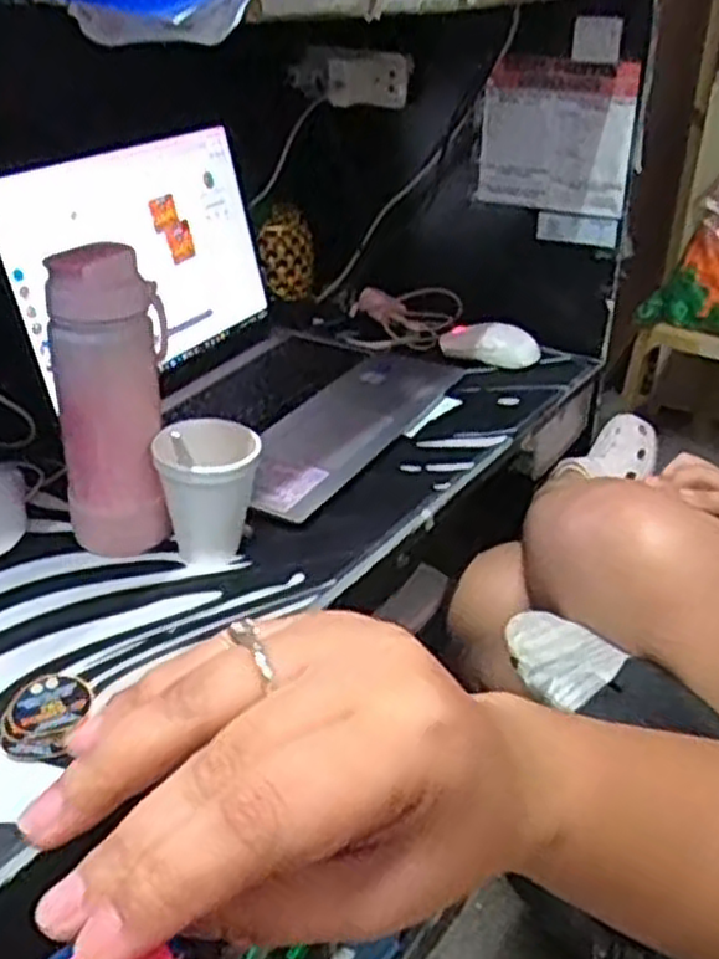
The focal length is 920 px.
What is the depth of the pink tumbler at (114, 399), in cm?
67.8
